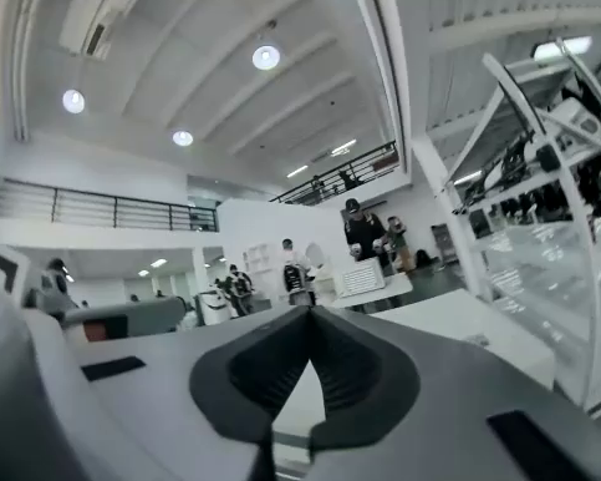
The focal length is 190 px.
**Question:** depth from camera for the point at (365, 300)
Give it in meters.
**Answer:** I'd estimate 1.460 meters.

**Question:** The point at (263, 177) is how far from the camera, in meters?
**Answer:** About 7.977 meters.

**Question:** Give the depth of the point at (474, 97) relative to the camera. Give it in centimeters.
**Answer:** About 165.6 centimeters from the camera.

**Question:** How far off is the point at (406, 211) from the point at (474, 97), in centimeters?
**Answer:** Looks like 367.8 centimeters.

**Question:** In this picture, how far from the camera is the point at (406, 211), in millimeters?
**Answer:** The depth is 5081 millimeters.

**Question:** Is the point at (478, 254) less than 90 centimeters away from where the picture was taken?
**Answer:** nope

